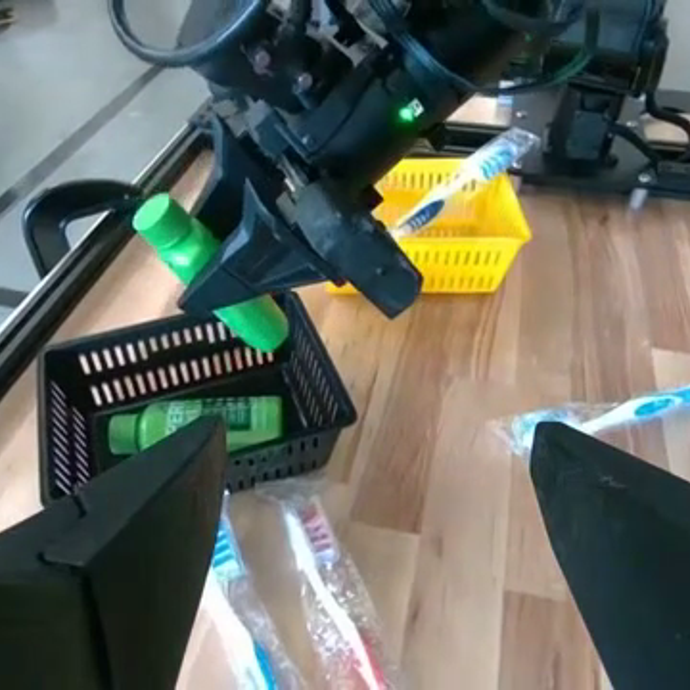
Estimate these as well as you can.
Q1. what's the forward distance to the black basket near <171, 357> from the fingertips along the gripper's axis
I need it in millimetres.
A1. 263

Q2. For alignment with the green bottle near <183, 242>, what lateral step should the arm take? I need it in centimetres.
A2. left by 7.8

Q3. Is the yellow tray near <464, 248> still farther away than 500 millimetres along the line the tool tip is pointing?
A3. No.

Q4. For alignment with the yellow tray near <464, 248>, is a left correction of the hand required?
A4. No.

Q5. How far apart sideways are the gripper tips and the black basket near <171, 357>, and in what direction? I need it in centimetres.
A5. left by 10.7

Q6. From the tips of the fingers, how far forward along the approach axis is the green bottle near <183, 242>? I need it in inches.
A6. 7.7

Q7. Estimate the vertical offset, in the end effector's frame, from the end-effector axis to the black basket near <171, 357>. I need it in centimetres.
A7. down by 7.9

